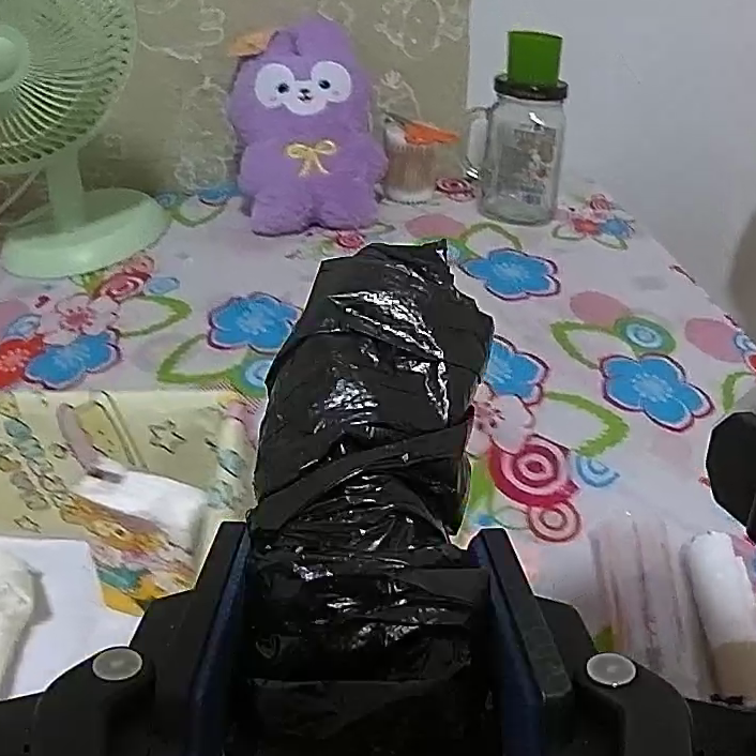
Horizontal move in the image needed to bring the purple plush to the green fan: left.
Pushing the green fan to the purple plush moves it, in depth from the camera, farther
